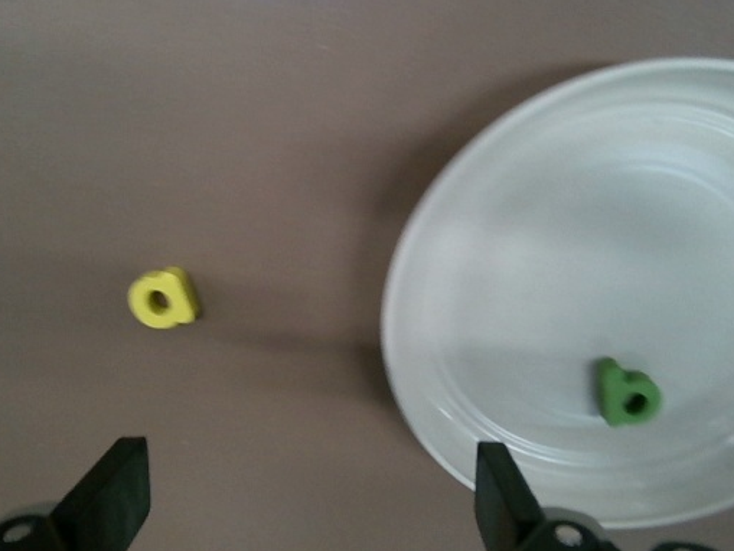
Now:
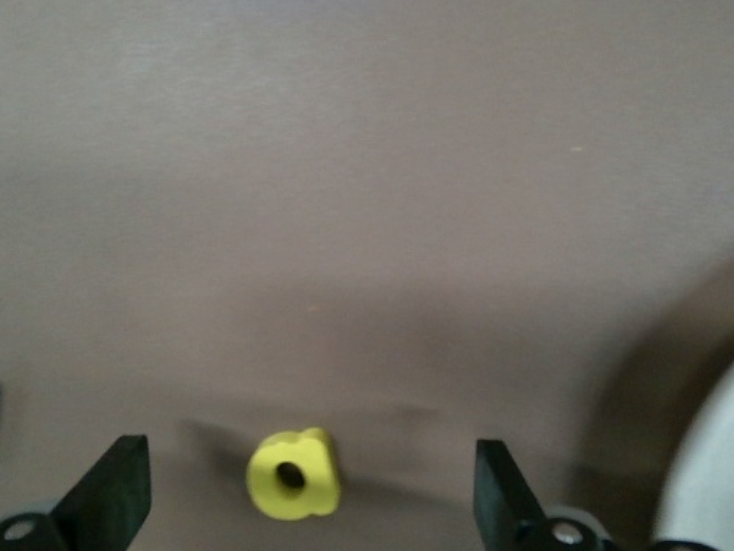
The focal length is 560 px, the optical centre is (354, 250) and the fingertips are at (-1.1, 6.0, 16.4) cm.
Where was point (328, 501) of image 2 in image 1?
[187, 314]
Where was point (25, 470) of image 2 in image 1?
out of view
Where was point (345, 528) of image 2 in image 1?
[203, 332]
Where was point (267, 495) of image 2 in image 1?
[145, 313]
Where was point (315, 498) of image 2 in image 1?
[177, 313]
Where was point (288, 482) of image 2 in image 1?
[158, 302]
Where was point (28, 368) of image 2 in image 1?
out of view
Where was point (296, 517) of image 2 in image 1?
[166, 325]
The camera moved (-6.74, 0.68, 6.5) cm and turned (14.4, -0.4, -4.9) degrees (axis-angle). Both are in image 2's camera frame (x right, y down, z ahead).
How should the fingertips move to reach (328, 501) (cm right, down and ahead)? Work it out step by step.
In image 1: (187, 314)
Lens distortion: small
Without the rotation = (187, 314) rotated by (-14.4, 0.4, 4.9) degrees = (170, 448)
Shift in x = 170 − 328 = -158 px
Pixels from centre = 170 − 354 = -184 px
Depth = (focal length × move right − pixels from centre × move ahead) ÷ shift = (560 × (-6.74) − (-184) × 6.5) ÷ (-158) = (-3774.4 − (-1196)) ÷ (-158) = -2578.4 ÷ (-158) = 16.3 cm
Right of the camera = (x − centre x) × depth ÷ focal length = (328 − 354) × 16.3 ÷ 560 = -0.8 cm
Down from the camera = (y − centre y) × depth ÷ focal length = (501 − 250) × 16.3 ÷ 560 = 7.3 cm
Offset = (right, down, depth) − fingertips = (-0.8, 7.3, 16.3) − (-1.1, 6.0, 16.4) = (0.3, 1.3, -0.1) cm
Between the fingers? maybe
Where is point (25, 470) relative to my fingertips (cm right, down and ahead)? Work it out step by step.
In image 1: out of view, so can't triangulate
Depth ≈ 17.7 cm
Right of the camera ≈ -10.5 cm
Down from the camera ≈ 7.1 cm
Offset = (right, down, depth) − fingertips = (-10.5, 7.1, 17.7) − (-1.1, 6.0, 16.4) = (-9.4, 1.1, 1.3) cm
Between the fingers? no
